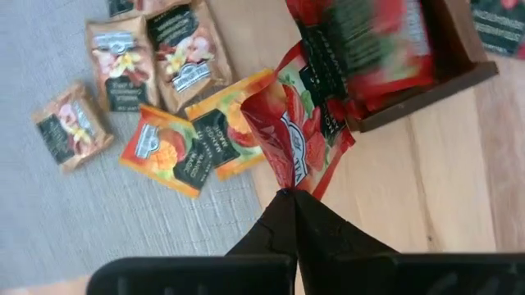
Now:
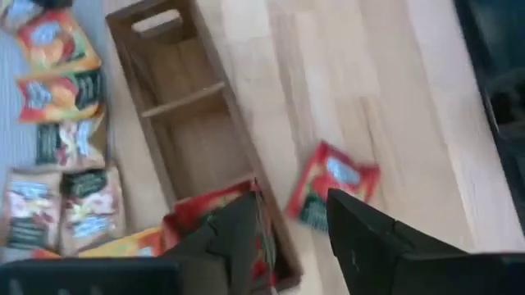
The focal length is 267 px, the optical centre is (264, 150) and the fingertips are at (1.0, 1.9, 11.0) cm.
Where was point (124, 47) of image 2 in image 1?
out of view
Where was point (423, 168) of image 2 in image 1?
out of view
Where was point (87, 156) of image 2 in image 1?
out of view
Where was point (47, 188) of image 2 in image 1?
[133, 39]
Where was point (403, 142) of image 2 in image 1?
out of view
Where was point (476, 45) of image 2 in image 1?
out of view
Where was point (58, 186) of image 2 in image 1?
[144, 36]
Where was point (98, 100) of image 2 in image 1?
out of view
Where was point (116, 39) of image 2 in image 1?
out of view
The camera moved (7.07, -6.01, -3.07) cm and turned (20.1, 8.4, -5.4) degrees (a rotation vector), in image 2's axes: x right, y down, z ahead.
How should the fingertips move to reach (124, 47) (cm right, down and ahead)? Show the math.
Same point in image 1: out of view, so can't triangulate
Estimated depth: about 21.7 cm
Right of the camera: about -11.6 cm
Down from the camera: about -8.5 cm
Offset = (right, down, depth) - fingertips = (-11.6, -8.5, 21.7) - (1.0, 1.9, 11.0) = (-12.6, -10.4, 10.7) cm
If I closed now, would that point be between the fingertips? no
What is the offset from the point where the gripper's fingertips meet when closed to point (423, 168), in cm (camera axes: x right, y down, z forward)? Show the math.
Same point in image 1: out of view, so can't triangulate
Estimated depth: about 23.8 cm
Right of the camera: about 14.4 cm
Down from the camera: about 1.7 cm
Offset = (right, down, depth) - fingertips = (14.4, 1.7, 23.8) - (1.0, 1.9, 11.0) = (13.4, -0.2, 12.8) cm
If I closed now, would that point be between the fingertips? no
